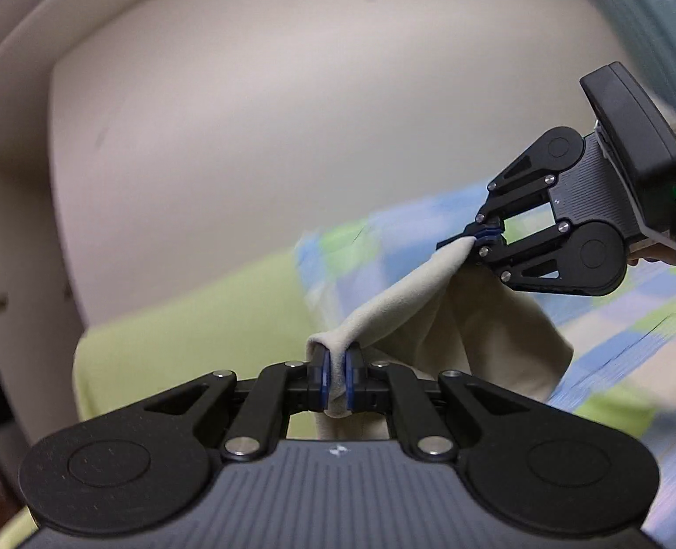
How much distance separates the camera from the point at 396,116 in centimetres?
105.3

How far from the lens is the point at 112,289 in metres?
1.139

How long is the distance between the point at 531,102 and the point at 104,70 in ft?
6.545

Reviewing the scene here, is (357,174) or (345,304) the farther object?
(357,174)

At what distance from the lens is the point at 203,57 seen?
1090mm

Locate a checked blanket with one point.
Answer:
(626, 337)

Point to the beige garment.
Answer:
[427, 302]

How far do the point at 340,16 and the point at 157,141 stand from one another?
0.904 metres

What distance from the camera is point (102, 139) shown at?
3.701 ft

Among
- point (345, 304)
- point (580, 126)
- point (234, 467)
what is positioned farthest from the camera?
point (580, 126)

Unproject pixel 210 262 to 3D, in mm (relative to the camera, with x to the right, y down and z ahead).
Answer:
(-449, -43, 1103)

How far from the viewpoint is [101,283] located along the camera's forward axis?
114.4 cm

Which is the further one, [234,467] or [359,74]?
[359,74]

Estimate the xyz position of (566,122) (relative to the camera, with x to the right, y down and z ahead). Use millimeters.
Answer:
(939, -628, 1015)

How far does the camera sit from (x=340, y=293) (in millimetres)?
705

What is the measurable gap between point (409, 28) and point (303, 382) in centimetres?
141.8

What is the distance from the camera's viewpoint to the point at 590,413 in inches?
14.46

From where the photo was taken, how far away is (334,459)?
58mm

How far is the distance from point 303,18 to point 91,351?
4.734 ft
